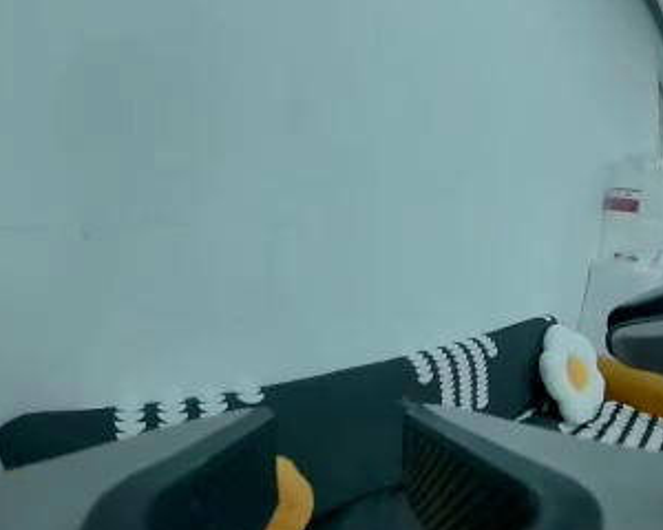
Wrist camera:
Operator: Camera distance of the spot at <436, 403> (inches)?
Robot: About 28.8 in from the camera.
Operator: What depth does the camera see the spot at <560, 149> at (inches)?
Robot: The spot at <560, 149> sits about 37.4 in away.
Operator: I want to know how far the spot at <131, 102> is from the camera. (in inches)
Robot: 15.5 in or so.
Operator: Find the distance between the spot at <540, 100> and the camera. (in inches)
Robot: Looks like 33.3 in.
Operator: Is the spot at <577, 191> set back farther from the camera than the spot at <43, 239>?
Robot: Yes
